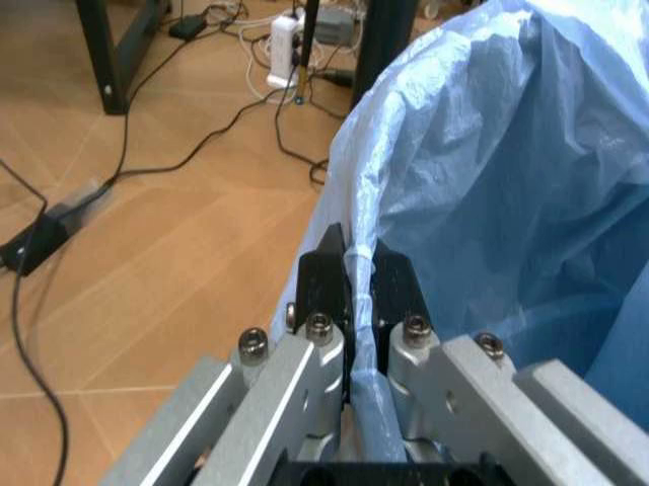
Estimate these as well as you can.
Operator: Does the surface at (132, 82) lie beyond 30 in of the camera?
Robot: Yes
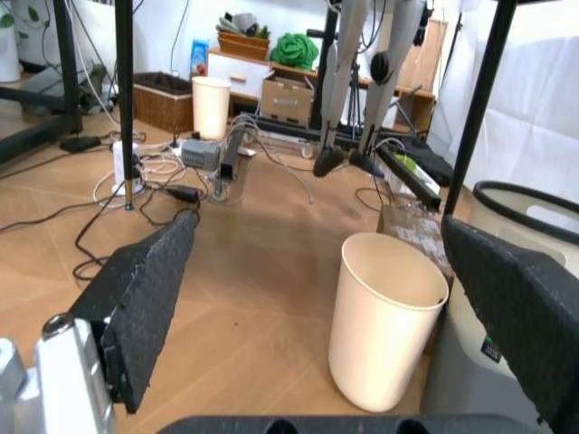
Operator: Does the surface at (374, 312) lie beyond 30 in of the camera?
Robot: No
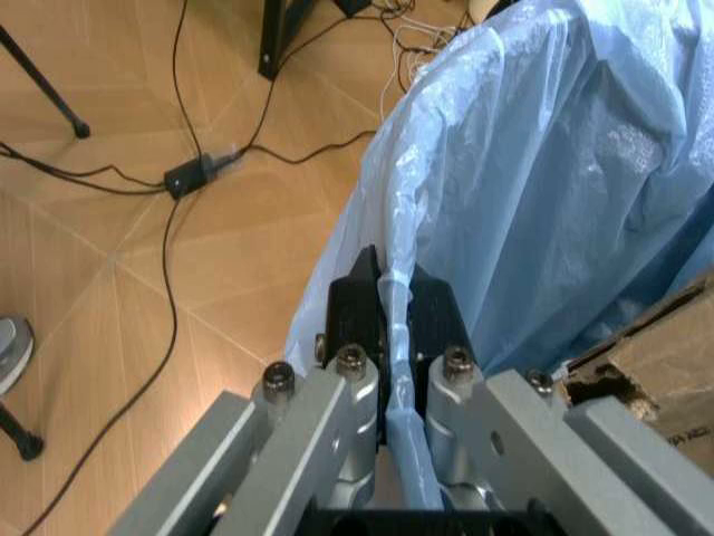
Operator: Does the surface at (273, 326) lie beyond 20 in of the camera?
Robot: Yes
